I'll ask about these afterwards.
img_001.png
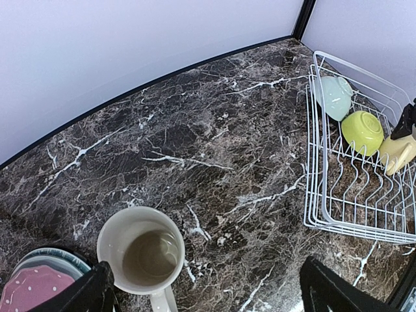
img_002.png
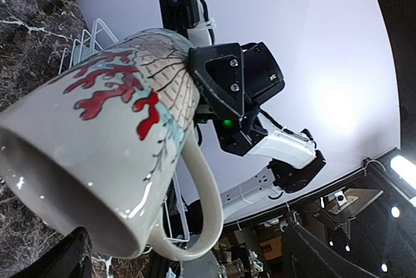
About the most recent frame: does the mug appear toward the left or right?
Left
